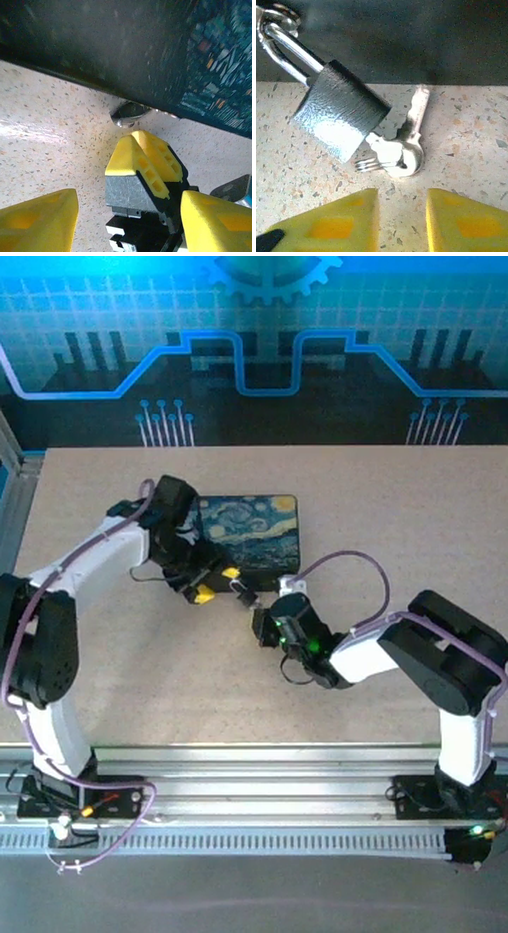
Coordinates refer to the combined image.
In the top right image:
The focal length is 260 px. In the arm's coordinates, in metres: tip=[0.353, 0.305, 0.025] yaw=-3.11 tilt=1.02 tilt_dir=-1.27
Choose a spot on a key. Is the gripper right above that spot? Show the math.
Key: pixel (402, 157)
Spot straight below the gripper: (416, 207)
Offset right in the picture: about -0.001 m
Offset up in the picture: about 0.019 m
Picture right, in the arm's axes = (cos(yaw), sin(yaw)) = (cos(-3.11), sin(-3.11)) = (-1.000, -0.032)
Picture up, in the arm's axes = (-sin(yaw), cos(yaw)) = (0.032, -1.000)
Move = offset right * picture right + offset up * picture up = -0.001 * (-1.000, -0.032) + 0.019 * (0.032, -1.000) = (0.002, -0.019) m
Goal = tip + move = (0.353, 0.305) + (0.002, -0.019) = (0.355, 0.286) m
Distance to move = sqrt(0.002^2 + (-0.019)^2) = 0.019 m
Lined up (within 0.02 m)? 0.019 < 0.02, so yes
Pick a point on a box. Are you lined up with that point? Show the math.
Box: pixel (465, 8)
Spot straight below the gripper: (416, 207)
Offset right in the picture: about 0.035 m
Offset up in the picture: about 0.045 m
Picture right, in the arm's axes = (cos(yaw), sin(yaw)) = (cos(-3.11), sin(-3.11)) = (-1.000, -0.032)
Picture up, in the arm's axes = (-sin(yaw), cos(yaw)) = (0.032, -1.000)
Move = offset right * picture right + offset up * picture up = 0.035 * (-1.000, -0.032) + 0.045 * (0.032, -1.000) = (-0.034, -0.046) m
Goal = tip + move = (0.353, 0.305) + (-0.034, -0.046) = (0.319, 0.259) m
Distance to move = sqrt((-0.034)^2 + (-0.046)^2) = 0.057 m
Lined up (within 0.02 m)? 0.057 >= 0.02, so no
